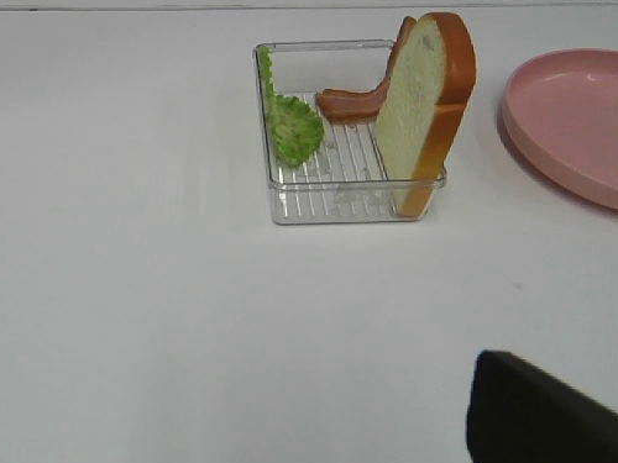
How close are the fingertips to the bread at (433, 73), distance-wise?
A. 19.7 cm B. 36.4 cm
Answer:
B. 36.4 cm
